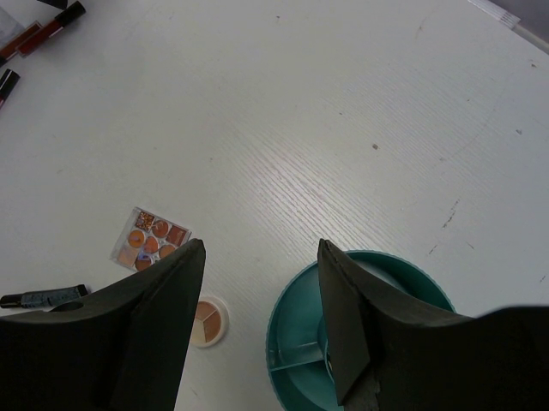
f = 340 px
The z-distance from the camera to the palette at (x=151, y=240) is 37.4 centimetres.
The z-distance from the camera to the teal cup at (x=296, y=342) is 32.7 centimetres.
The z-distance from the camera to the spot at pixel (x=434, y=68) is 38.9 centimetres.
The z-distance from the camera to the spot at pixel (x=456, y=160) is 36.6 centimetres.
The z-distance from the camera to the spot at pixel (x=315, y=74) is 40.0 centimetres.
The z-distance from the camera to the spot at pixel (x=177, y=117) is 40.4 centimetres.
